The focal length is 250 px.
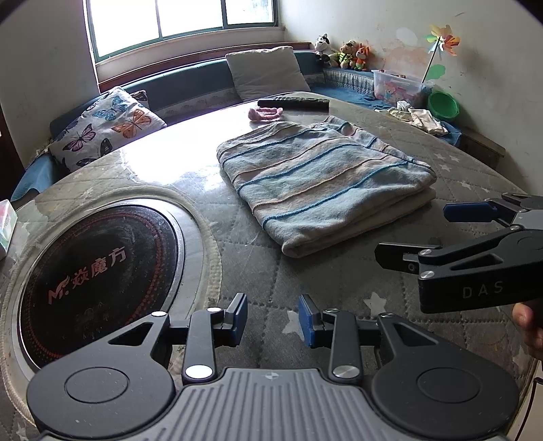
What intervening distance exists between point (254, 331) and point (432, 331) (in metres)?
0.13

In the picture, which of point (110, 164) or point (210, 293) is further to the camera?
point (110, 164)

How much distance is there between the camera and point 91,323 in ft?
0.56

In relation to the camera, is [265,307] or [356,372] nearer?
[356,372]

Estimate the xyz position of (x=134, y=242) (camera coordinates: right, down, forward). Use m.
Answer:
(-0.148, 0.004, 0.240)

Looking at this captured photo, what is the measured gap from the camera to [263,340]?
160 millimetres

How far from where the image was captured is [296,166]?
0.892 feet

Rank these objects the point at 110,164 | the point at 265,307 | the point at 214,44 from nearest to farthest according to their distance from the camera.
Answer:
the point at 265,307, the point at 110,164, the point at 214,44

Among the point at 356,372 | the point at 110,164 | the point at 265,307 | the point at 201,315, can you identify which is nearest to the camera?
the point at 356,372

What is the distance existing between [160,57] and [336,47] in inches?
65.62

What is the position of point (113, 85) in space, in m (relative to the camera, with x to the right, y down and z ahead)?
(-1.270, -1.208, 1.420)

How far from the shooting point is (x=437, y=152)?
35.0 centimetres

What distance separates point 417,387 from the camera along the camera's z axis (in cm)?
4.8

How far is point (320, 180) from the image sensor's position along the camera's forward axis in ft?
0.82

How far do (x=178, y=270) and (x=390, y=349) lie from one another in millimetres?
187

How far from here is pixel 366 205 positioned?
21.3 cm

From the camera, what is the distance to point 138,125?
3.851 ft

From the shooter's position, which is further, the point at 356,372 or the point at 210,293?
the point at 210,293

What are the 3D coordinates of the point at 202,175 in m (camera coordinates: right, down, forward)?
(-0.093, -0.083, 0.314)

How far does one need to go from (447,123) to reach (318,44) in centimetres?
140.7

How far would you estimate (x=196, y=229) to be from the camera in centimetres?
24.4

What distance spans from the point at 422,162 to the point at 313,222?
15.8 centimetres

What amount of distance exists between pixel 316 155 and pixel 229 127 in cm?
23.7
